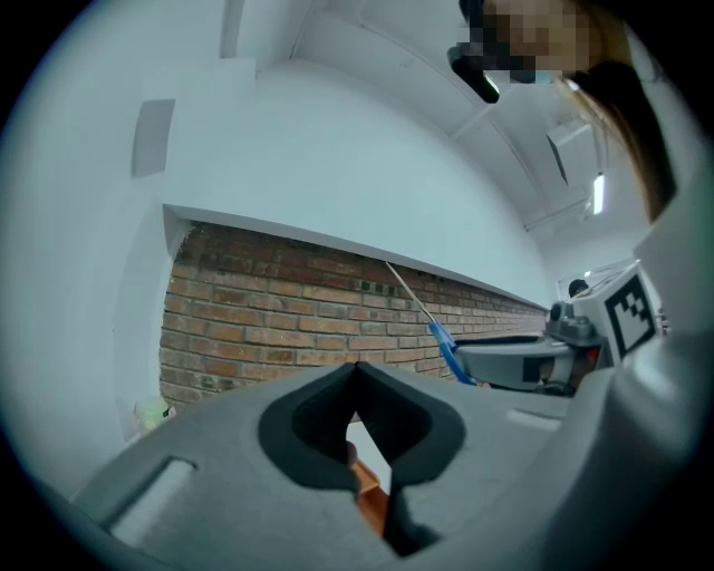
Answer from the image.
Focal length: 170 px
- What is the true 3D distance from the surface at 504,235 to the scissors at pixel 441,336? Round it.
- 199 cm
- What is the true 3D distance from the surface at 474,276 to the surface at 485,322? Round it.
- 54 cm
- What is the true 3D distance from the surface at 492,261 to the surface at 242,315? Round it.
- 153 cm
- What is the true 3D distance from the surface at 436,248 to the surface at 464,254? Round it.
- 27 cm
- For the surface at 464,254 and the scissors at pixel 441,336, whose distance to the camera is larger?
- the surface at 464,254
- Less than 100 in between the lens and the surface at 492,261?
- yep
